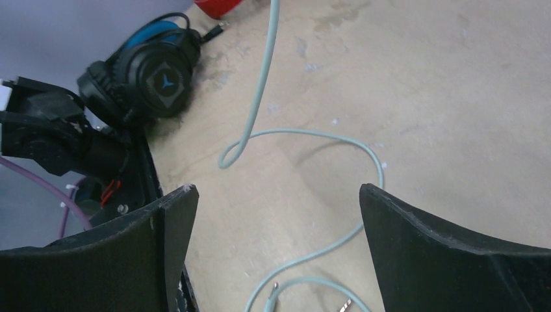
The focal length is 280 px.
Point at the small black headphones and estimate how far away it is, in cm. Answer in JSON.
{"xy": [134, 87], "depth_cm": 34.8}
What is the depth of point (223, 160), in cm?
34.4
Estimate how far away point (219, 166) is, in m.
0.34
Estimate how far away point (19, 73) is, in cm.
52.9
